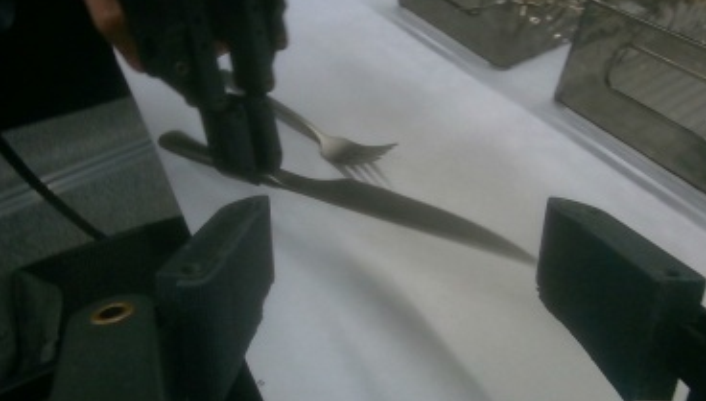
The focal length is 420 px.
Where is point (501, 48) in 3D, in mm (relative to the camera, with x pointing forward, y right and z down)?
(321, 117, -119)

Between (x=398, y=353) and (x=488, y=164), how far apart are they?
0.450 feet

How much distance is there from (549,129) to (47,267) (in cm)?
44.2

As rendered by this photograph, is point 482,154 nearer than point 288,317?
No

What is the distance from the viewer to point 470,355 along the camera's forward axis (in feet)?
0.617

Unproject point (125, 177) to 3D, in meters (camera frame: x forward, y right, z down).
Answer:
(1.216, -0.652, -0.066)

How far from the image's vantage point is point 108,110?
1415 mm

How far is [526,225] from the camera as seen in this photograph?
9.17 inches

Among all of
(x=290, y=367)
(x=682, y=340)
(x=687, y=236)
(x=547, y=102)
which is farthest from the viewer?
(x=547, y=102)

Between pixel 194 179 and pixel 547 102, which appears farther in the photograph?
pixel 547 102

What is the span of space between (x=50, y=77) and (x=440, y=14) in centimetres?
131.9

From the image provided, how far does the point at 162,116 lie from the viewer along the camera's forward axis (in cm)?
31.8

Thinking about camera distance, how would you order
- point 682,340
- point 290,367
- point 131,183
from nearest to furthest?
point 682,340, point 290,367, point 131,183

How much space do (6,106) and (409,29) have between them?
53.83 inches

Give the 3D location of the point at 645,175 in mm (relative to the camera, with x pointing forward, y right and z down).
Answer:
(252, 182, -16)

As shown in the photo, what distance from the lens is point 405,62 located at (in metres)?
0.348

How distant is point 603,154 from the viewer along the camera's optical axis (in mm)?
266

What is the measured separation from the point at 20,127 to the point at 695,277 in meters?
1.745

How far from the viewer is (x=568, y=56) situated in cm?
27.7

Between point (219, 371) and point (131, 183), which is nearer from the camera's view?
point (219, 371)

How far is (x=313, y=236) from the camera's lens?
236 millimetres

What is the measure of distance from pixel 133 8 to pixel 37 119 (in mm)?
1488

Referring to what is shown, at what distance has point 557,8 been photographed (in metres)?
0.314
